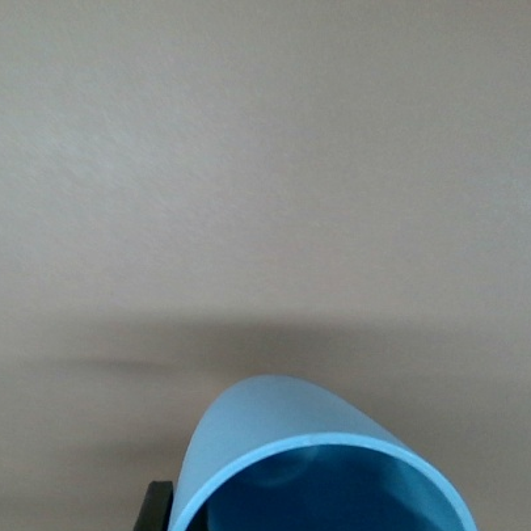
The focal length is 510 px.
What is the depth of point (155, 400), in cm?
27.8
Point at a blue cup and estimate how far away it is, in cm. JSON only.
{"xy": [291, 471], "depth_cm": 23.6}
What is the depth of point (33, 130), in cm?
25.5
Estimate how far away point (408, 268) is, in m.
0.271
